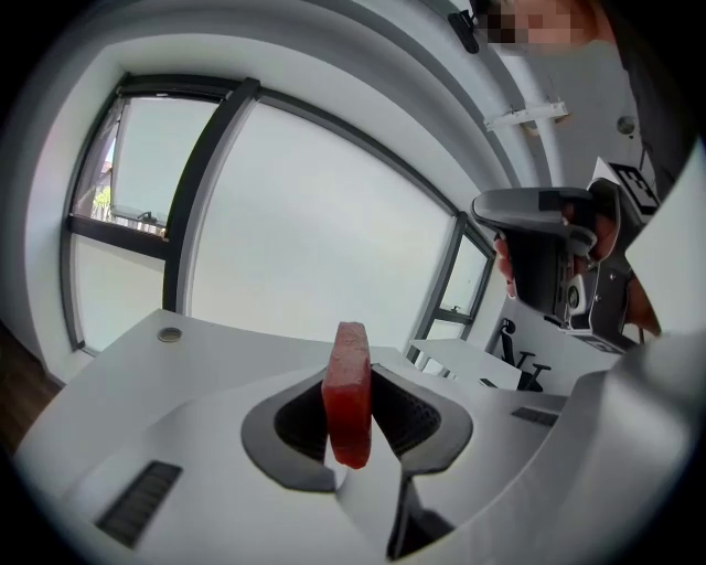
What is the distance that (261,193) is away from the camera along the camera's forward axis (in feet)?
2.14

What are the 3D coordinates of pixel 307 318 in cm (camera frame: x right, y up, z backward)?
(-25.6, -18.7, -91.4)

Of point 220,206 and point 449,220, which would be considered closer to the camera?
point 220,206

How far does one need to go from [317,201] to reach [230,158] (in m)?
0.47

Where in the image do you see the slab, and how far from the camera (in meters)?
[349, 392], 0.055 meters

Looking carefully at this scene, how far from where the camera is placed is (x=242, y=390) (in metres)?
0.27

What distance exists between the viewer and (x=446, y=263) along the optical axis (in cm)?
123.6

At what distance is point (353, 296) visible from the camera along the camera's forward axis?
100.9cm

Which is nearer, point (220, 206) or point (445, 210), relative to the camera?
point (220, 206)

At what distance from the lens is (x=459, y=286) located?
145.7cm

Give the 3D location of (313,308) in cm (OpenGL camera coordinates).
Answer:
(-21.7, -13.0, -91.6)

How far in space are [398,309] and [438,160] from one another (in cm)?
100.3

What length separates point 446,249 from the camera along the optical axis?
124.7 centimetres

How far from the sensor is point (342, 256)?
0.91 metres

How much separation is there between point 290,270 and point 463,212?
4.476 feet

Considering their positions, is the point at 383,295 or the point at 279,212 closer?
the point at 279,212

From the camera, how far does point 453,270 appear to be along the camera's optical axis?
134.5 centimetres

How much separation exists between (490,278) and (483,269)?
13.0 cm
